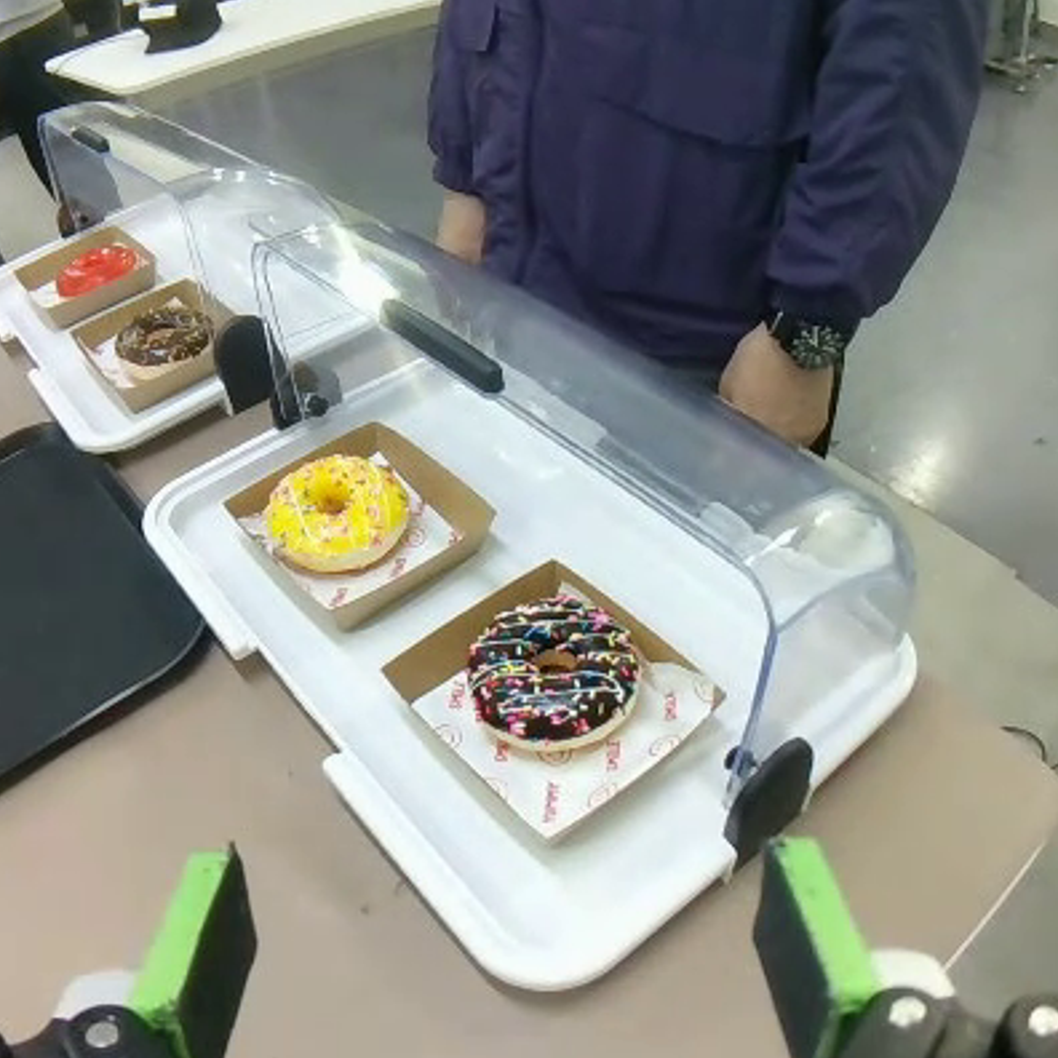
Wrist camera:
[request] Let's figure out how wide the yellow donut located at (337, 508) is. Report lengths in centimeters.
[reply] roughly 9.3 cm
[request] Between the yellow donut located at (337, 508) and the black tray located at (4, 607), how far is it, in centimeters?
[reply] roughly 25.8 cm
